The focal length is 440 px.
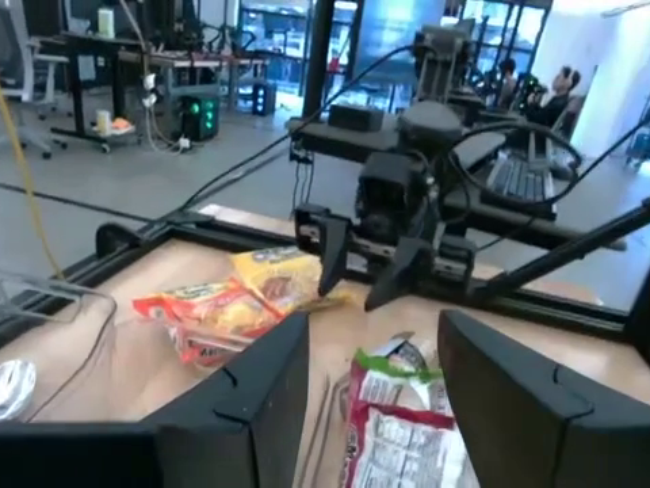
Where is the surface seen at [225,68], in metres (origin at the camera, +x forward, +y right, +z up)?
(5.321, -1.203, 2.120)

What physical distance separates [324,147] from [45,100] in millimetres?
3435

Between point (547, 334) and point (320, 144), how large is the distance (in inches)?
26.36

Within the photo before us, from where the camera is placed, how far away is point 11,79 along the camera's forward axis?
3346 millimetres

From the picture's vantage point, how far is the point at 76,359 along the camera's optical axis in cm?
43.9

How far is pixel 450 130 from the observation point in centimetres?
42.5

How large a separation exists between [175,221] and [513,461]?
0.730m

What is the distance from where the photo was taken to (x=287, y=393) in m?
0.079

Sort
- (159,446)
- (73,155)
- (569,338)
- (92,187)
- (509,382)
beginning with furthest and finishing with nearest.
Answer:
1. (73,155)
2. (92,187)
3. (569,338)
4. (509,382)
5. (159,446)

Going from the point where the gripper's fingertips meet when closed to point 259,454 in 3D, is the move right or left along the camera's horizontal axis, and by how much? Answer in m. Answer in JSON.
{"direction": "left", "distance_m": 0.021}

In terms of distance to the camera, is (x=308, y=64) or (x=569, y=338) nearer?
(x=569, y=338)

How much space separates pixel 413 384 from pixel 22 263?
2432mm

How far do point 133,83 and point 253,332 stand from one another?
14.812 feet

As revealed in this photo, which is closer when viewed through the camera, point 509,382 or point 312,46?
point 509,382

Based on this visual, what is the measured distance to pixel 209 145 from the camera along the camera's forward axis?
4.722 meters

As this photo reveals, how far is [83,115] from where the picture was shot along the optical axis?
4.077 meters

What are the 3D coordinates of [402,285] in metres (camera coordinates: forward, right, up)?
(0.400, 0.071, -0.038)

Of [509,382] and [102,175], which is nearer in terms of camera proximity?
[509,382]

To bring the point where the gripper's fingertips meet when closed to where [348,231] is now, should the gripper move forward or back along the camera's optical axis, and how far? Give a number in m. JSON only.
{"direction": "forward", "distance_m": 0.318}

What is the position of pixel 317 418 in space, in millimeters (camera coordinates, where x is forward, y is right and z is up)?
(415, -7, -166)

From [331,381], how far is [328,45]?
2.790 ft

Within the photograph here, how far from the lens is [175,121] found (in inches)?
180.88

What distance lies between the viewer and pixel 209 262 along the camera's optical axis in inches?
26.26

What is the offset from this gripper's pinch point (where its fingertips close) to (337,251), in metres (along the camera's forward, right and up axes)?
(0.297, 0.001, 0.013)

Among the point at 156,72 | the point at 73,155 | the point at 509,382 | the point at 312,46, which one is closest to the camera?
the point at 509,382

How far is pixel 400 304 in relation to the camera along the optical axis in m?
0.630

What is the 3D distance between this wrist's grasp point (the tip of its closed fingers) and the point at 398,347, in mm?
344
